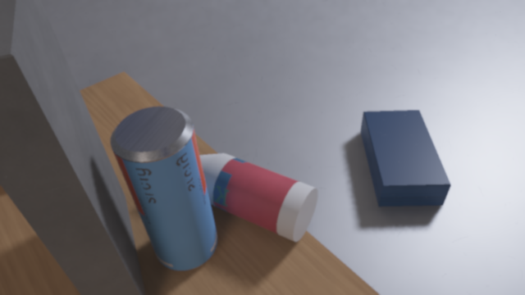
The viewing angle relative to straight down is 47 deg.
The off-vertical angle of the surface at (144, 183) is 0 deg.
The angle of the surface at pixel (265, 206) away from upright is 40 deg.
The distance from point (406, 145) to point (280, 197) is 145 mm.
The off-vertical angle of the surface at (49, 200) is 0 deg.
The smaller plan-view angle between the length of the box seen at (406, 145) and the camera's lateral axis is 89 deg.
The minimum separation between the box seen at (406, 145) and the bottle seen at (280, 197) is 57 mm.
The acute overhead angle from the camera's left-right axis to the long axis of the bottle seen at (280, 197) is 30 deg.
